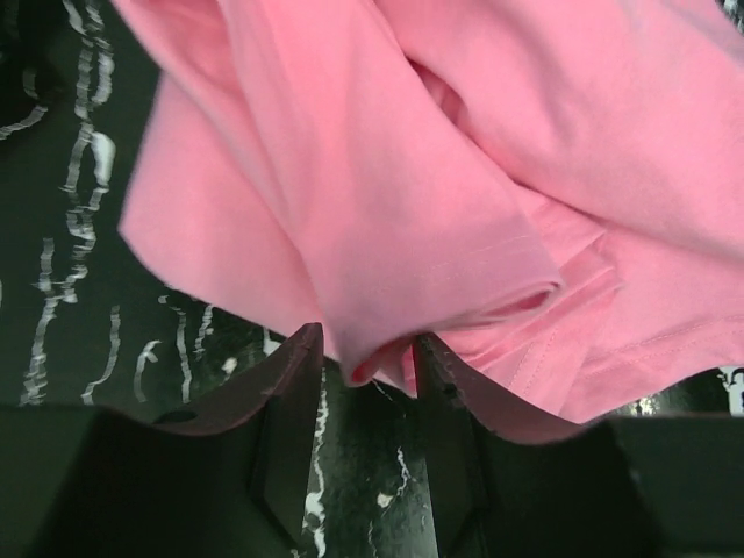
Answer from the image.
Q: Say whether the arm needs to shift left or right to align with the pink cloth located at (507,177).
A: Right.
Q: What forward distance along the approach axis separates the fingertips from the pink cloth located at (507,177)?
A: 0.055 m.
